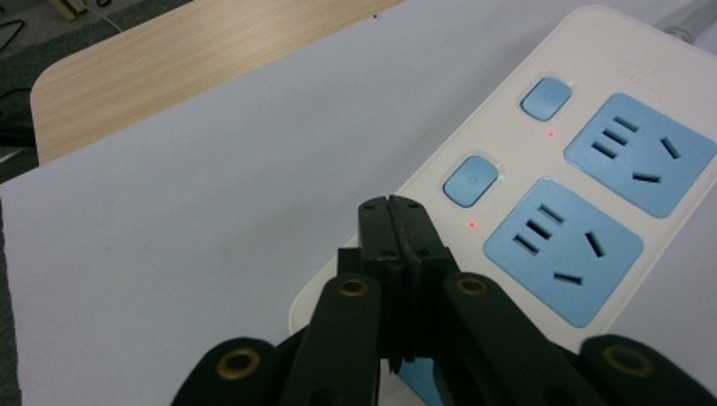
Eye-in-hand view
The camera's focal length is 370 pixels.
measured depth of the point at (16, 256) (inches):
6.2
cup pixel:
no cup visible
white power strip position in the image:
(584, 195)
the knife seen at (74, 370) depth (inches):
knife not found
pixel of the blue button:
(469, 180)
